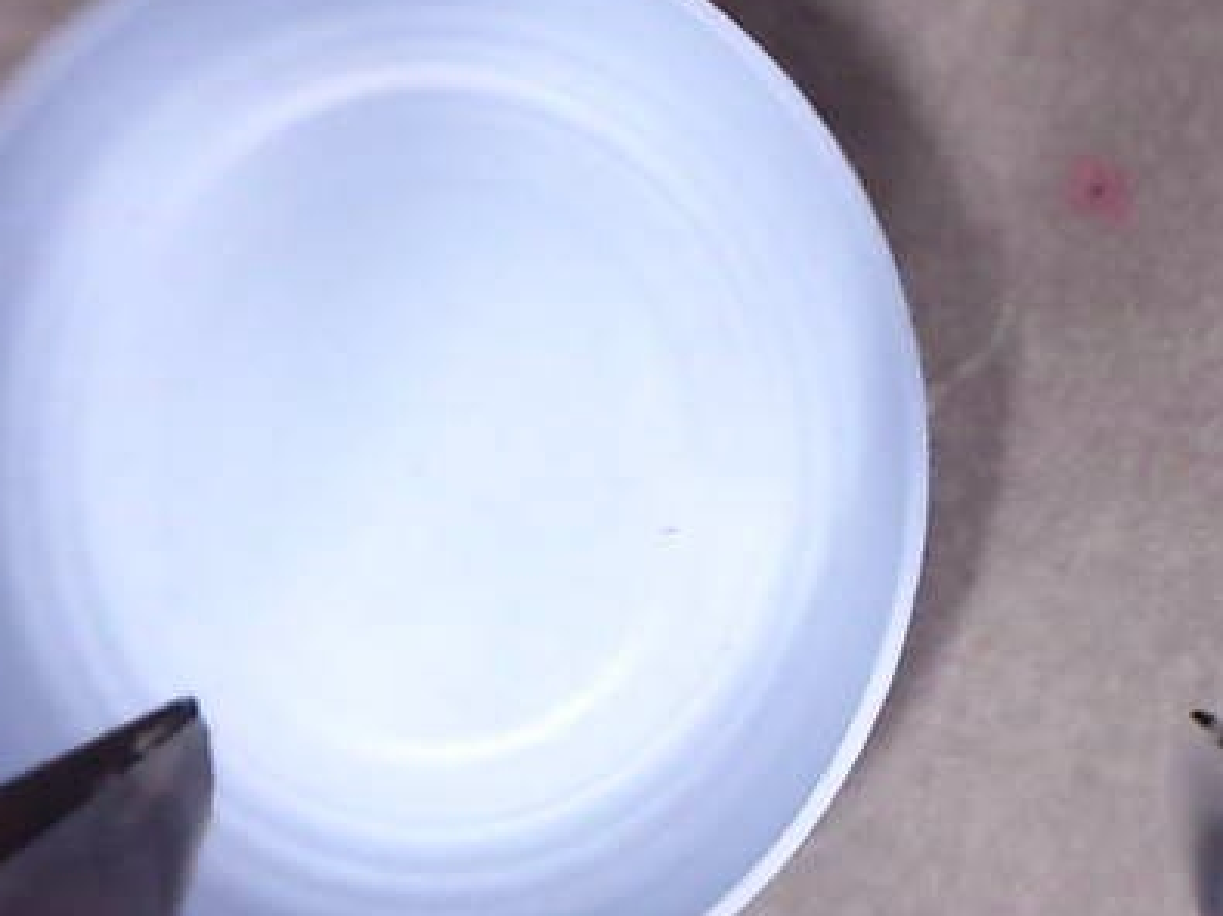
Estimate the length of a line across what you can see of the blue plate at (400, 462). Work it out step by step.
Actual span ≈ 20.0 cm
Edges: (18, 75), (795, 852)
Span in the image = √((795 - 18)² + (852 - 75)²) = 1099 px
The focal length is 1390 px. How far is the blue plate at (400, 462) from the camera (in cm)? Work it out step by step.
Distance from the camera = focal length × actual span / span in the image = 1390 × 20.0 / 1099 = 25.3 cm
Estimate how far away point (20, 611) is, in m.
0.274
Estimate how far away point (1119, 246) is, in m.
0.244
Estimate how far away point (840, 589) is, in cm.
25.4
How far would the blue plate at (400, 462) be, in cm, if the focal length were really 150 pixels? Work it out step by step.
Distance from the camera = focal length × actual span / span in the image = 150 × 20.0 / 1099 = 2.7 cm
